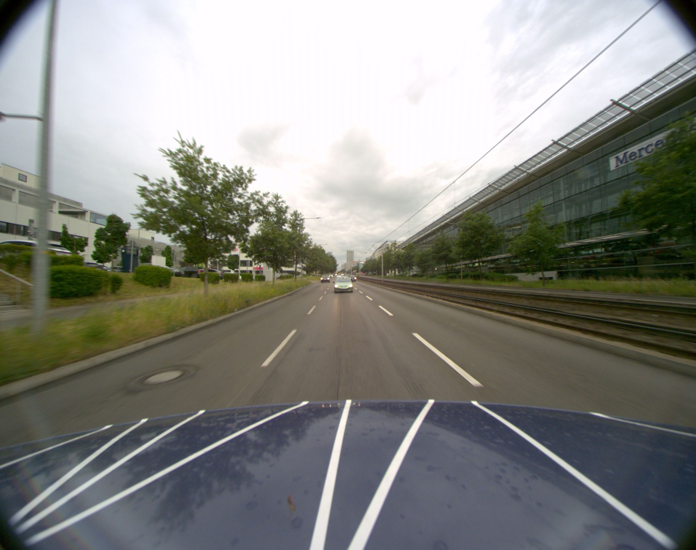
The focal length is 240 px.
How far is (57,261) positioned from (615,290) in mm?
37079

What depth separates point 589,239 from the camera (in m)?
32.7

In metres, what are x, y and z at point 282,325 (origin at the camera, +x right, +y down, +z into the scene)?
(-2.37, 1.69, 8.71)

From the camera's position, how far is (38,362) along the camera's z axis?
13.4 ft

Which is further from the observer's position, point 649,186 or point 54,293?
point 649,186

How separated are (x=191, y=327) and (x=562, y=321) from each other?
12460 mm

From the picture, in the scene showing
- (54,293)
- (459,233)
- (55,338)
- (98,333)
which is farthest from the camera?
(459,233)

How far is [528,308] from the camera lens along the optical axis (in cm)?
1084

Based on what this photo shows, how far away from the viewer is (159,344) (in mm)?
6151

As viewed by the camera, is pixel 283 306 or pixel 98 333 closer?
pixel 98 333

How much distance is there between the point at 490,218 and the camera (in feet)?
127

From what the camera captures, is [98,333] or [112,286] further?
[112,286]

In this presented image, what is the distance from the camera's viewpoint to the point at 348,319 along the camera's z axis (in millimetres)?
9252

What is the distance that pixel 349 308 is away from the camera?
12.3 m

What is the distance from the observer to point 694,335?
5845 mm

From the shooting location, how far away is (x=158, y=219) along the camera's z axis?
9.21 m

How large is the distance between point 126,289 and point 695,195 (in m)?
34.8

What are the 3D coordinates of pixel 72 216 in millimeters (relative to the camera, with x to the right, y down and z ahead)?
(-46609, -10303, 41188)

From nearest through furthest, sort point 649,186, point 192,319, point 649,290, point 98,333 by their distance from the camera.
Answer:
point 98,333 → point 192,319 → point 649,186 → point 649,290

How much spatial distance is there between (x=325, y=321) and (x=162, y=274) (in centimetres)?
1477

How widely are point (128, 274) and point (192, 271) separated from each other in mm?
12134

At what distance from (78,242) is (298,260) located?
94.1 feet

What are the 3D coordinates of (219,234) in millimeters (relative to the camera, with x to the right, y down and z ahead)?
(-5701, -1890, 10698)
